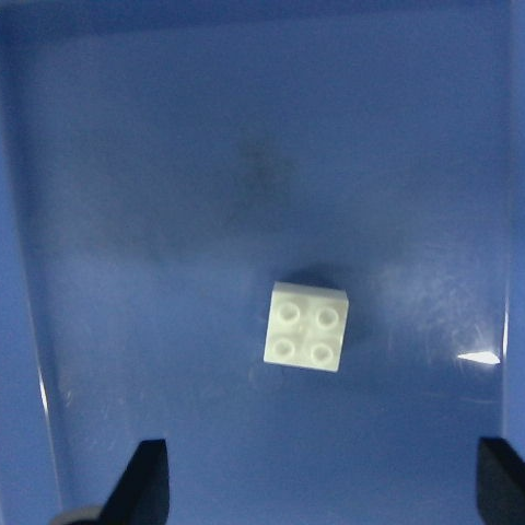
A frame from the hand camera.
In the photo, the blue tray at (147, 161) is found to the left of the gripper.
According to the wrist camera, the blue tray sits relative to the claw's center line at ten centimetres up.
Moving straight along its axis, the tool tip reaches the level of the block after nine centimetres.
